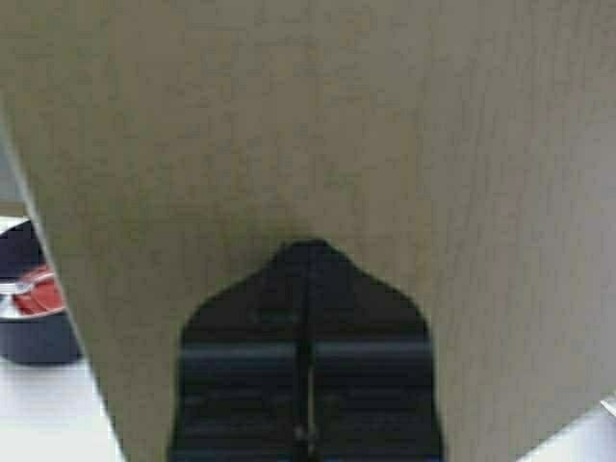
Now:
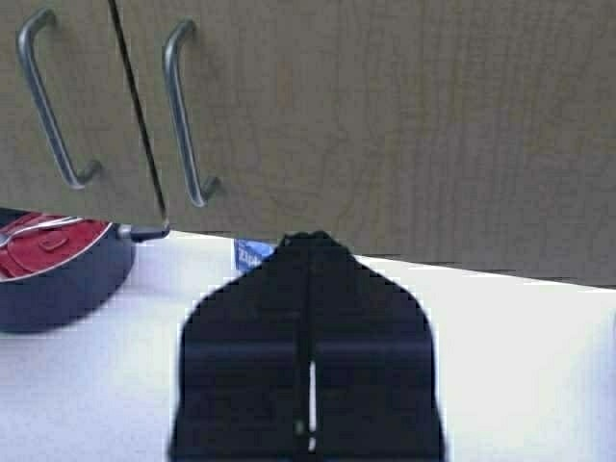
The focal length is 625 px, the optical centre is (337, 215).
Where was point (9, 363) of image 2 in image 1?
[36, 391]
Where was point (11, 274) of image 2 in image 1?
[33, 312]
